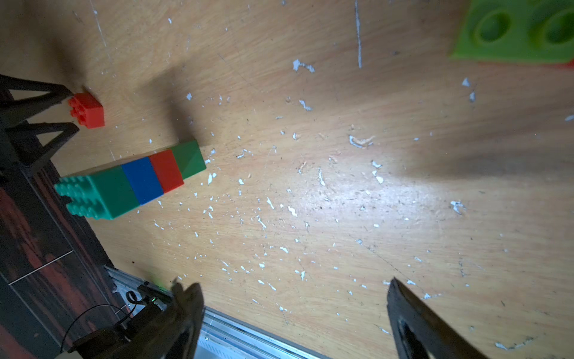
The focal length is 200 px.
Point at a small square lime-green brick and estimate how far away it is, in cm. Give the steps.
Position in the image: (188, 156)
Opposite edges: (183, 143), (195, 173)
Apparent span = √((195 - 183)² + (173 - 143)²) = 32 px
True span ≈ 3.0 cm
Distance = focal length × true span / apparent span = 200 × 3.0 / 32 = 18.8 cm
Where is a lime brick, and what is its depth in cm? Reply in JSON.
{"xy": [511, 30], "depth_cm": 6.3}
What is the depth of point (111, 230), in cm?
46.1
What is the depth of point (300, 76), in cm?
13.7
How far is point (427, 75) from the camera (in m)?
0.107
